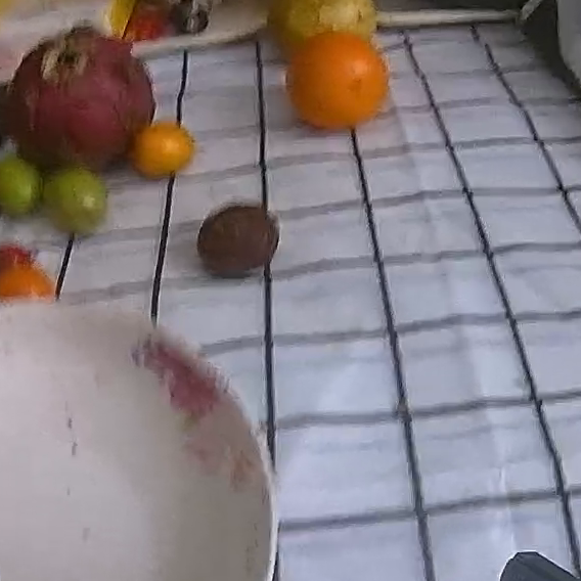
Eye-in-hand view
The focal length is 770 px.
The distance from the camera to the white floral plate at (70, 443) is 268 millimetres.
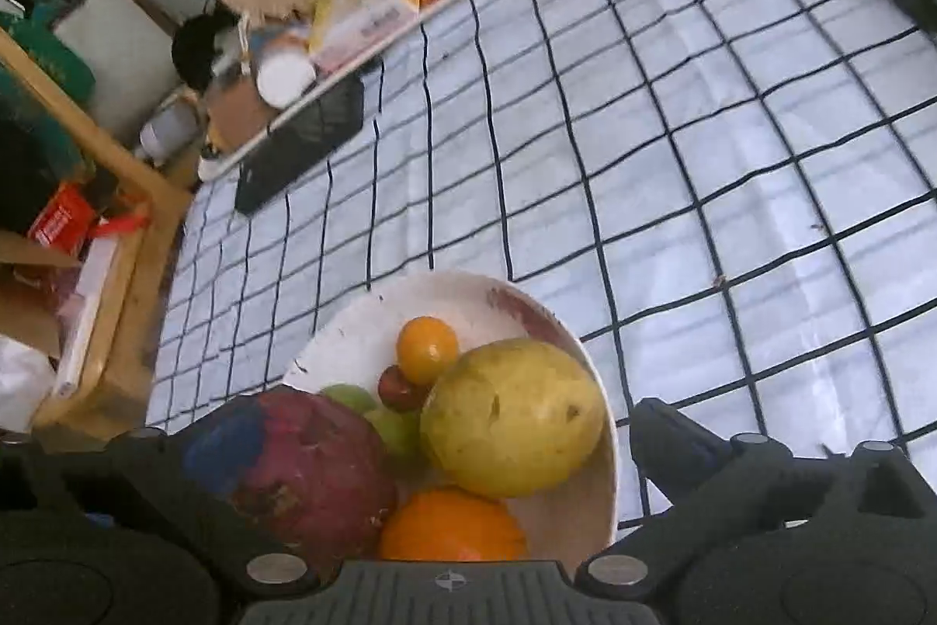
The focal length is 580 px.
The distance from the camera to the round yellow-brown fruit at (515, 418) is 165 millimetres.
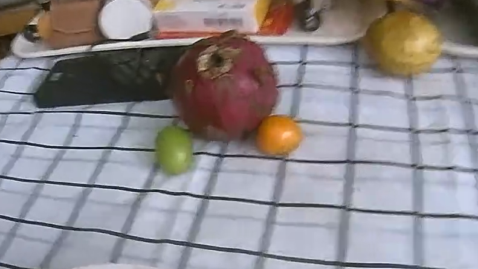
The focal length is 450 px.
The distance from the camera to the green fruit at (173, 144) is 319 millimetres.
